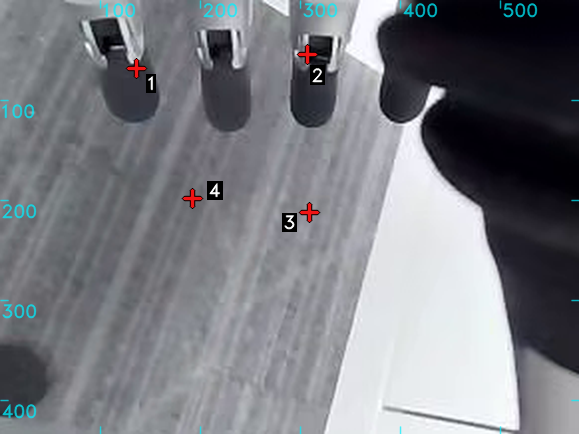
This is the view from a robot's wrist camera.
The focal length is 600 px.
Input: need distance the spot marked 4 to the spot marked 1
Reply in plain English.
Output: Measured in 3D, the distance from the spot marked 4 to the spot marked 1 is 466 millimeters.
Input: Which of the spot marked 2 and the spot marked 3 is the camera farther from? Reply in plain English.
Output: Of the spot marked 2 and the spot marked 3, the one farther from the camera is the spot marked 3.
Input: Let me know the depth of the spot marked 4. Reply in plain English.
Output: The camera is separated from the spot marked 4 by 634 millimeters.
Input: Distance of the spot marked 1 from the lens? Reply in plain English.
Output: By my estimate, the spot marked 1 is 171 millimeters from the camera.
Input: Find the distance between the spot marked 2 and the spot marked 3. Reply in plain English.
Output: The distance separating the spot marked 2 and the spot marked 3 is roughly 511 millimeters.
